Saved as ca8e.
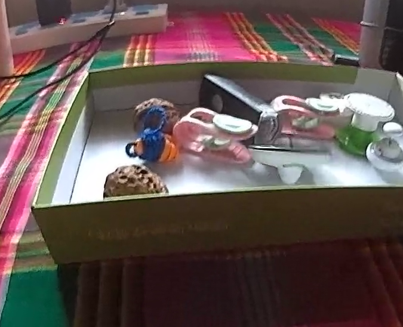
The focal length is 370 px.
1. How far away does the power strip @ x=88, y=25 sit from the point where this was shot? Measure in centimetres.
43.5 cm
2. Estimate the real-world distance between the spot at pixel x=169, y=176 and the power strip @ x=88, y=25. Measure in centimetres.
32.3 cm
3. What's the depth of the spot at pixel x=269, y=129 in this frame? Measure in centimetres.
22.1 cm
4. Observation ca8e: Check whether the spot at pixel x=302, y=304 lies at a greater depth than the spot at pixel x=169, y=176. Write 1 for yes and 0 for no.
0
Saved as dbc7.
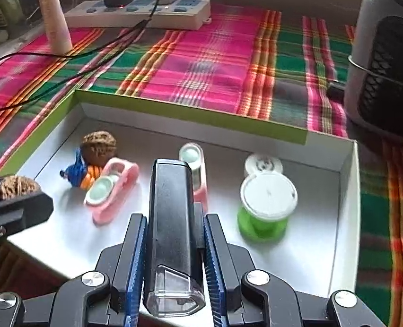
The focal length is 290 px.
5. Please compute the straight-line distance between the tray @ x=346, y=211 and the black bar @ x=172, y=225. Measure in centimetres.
12.6 cm
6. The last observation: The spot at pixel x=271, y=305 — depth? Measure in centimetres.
7.0 cm
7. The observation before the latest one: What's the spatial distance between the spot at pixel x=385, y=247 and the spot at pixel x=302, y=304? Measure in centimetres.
5.9 cm
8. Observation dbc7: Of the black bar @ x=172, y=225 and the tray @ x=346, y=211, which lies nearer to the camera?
The black bar
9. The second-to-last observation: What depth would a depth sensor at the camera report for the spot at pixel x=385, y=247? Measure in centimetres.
16.5 cm
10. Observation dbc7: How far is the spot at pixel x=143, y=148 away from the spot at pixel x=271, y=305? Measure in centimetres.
18.7 cm
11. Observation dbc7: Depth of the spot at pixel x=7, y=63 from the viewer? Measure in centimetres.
37.4 cm
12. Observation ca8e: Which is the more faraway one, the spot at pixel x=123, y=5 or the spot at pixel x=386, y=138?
The spot at pixel x=123, y=5
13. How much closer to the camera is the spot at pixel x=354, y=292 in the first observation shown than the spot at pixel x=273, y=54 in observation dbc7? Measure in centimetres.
19.5 cm
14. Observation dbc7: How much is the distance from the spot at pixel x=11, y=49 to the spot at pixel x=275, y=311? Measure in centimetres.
56.3 cm
